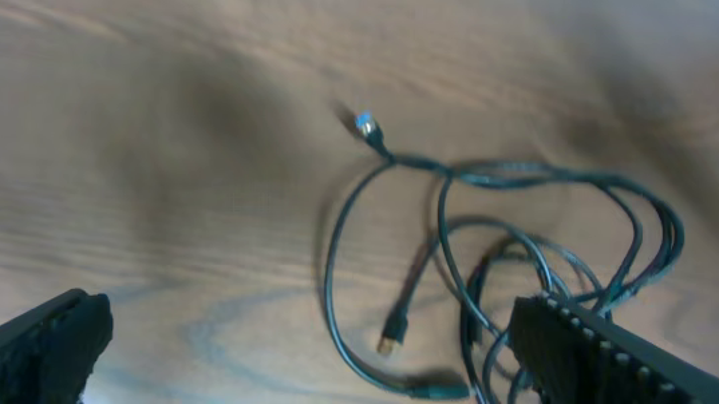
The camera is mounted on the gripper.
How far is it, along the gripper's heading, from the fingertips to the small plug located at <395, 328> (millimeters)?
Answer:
Around 174mm.
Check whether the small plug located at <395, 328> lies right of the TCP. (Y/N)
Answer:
Y.
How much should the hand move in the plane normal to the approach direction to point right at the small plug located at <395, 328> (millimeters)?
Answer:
Right by 64mm; down by 190mm.
